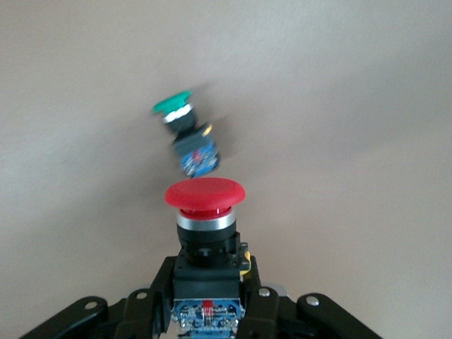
Operator: Longest visible extent of the red button at column 203, row 198 (centimetres)?
Robot: 4
Operator: Range to the green-capped button at column 174, row 102 (centimetres)?
Robot: 25
Operator: What distance is the red button at column 203, row 198 from the camera at (centimetres)?
Robot: 13
